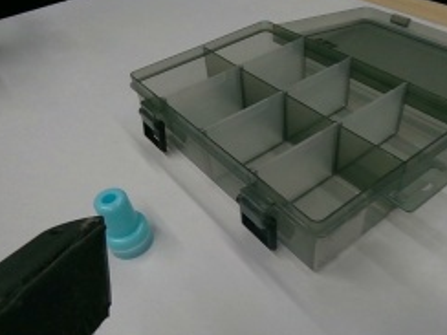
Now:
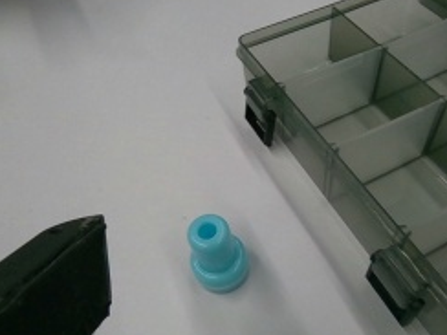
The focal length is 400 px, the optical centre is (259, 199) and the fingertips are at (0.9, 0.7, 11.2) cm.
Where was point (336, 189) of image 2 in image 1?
[215, 168]
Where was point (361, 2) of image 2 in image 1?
[227, 42]
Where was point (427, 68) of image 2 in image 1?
[282, 82]
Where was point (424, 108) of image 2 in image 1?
[268, 99]
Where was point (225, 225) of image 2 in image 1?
[124, 194]
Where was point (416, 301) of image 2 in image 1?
[269, 218]
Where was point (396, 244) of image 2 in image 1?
[251, 184]
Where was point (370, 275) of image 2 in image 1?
[243, 219]
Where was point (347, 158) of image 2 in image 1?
[214, 137]
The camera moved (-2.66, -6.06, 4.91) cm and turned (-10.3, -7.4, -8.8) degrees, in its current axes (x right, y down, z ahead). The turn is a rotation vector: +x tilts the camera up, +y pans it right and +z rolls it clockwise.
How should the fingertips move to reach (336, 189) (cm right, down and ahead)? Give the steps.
Same point in image 1: (215, 168)
Lens distortion: small
With the camera's turn undone = (215, 168) rotated by (10.3, 7.4, 8.8) degrees = (277, 92)
Parallax in y = 92 - 189 = -97 px
Pixels from centre = 92 - 199 = -107 px
Depth = (focal length · move down - pixels from centre · move ahead) / parallax = (400 · (-6.06) - (-107) · 4.91) / (-97) = (-2424 - (-525.37)) / (-97) = -1898.63 / (-97) = 19.6 cm
Right of the camera = (x - centre x) · depth / focal length = (336 - 259) · 19.6 / 400 = 3.8 cm
Down from the camera = (y - centre y) · depth / focal length = (189 - 199) · 19.6 / 400 = -0.5 cm
Offset = (right, down, depth) - fingertips = (3.8, -0.5, 19.6) - (0.9, 0.7, 11.2) = (2.9, -1.2, 8.4) cm
Between the fingers? no
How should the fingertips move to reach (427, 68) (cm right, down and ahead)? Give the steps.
Same point in image 1: (282, 82)
Lens distortion: small
With the camera's turn undone = (282, 82) rotated by (10.3, 7.4, 8.8) degrees = (363, 5)
Parallax in x = 363 - 427 = -64 px
Pixels from centre = 363 - 259 = 104 px
Depth = (focal length · move right - pixels from centre · move ahead) / parallax = (400 · (-2.66) - 104 · 4.91) / (-64) = (-1064 - 510.64) / (-64) = -1574.64 / (-64) = 24.6 cm
Right of the camera = (x - centre x) · depth / focal length = (427 - 259) · 24.6 / 400 = 10.3 cm
Down from the camera = (y - centre y) · depth / focal length = (68 - 199) · 24.6 / 400 = -8.1 cm
Offset = (right, down, depth) - fingertips = (10.3, -8.1, 24.6) - (0.9, 0.7, 11.2) = (9.4, -8.8, 13.4) cm
Between the fingers? no
